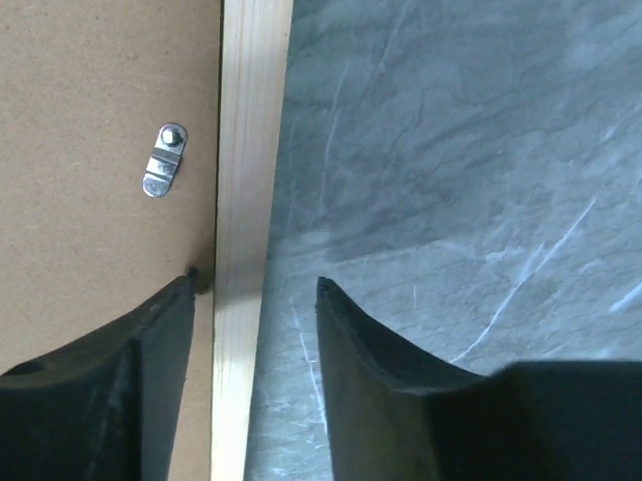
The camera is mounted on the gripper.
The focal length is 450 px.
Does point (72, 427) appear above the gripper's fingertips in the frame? Nope.
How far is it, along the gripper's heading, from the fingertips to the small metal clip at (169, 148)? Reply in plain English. 22 mm more.
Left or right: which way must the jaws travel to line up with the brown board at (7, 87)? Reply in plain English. left
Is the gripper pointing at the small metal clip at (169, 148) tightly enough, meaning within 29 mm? Nope.
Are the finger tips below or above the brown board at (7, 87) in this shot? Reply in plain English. The finger tips appear below the brown board at (7, 87) in the shot.
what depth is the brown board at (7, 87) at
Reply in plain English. Roughly 122 mm.
